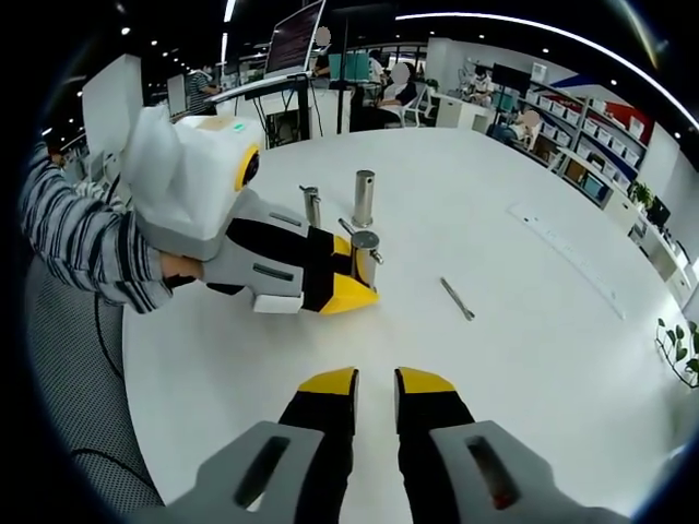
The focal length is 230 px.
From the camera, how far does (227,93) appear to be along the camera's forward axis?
0.336 meters

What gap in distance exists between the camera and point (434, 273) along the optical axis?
0.742 ft

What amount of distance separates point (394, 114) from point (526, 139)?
282.4 cm

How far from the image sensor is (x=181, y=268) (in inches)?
4.14

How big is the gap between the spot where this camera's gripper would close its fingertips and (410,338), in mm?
61

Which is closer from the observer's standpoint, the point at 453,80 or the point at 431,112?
the point at 431,112

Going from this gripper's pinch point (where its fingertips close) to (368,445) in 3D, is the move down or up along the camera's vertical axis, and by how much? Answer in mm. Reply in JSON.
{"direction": "down", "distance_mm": 56}

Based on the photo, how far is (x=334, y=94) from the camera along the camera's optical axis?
5.212ft

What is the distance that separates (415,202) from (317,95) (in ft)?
6.361

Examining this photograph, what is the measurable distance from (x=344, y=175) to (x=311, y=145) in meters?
0.185

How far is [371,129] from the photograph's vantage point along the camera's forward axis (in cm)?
204.3

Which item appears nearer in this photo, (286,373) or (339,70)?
(286,373)

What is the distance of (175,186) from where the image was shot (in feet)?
0.241

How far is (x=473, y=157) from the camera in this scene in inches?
20.15

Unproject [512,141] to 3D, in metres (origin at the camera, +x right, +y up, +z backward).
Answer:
(2.536, 2.148, -2.917)

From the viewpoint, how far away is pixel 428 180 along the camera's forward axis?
1.216ft

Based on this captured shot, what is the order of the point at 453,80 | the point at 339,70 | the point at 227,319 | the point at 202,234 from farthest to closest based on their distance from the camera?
the point at 453,80, the point at 339,70, the point at 227,319, the point at 202,234

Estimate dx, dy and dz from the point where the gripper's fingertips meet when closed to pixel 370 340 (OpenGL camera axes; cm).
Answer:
(0.1, 0.5, -4.9)

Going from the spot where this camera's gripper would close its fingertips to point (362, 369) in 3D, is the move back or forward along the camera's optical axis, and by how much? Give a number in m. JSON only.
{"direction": "forward", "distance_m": 0.032}

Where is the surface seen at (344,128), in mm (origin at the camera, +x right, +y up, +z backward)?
(-182, 1293, -1876)

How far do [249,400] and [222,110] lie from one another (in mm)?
2190

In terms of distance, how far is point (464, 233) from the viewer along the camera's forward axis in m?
0.277

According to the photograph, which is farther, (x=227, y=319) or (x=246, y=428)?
(x=227, y=319)

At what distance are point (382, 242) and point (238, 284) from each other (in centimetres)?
16.7

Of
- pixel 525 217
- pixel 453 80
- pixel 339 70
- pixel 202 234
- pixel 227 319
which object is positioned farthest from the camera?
pixel 453 80

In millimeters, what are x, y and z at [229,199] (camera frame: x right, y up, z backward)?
(-68, 34, -99)

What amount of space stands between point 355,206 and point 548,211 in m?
0.423
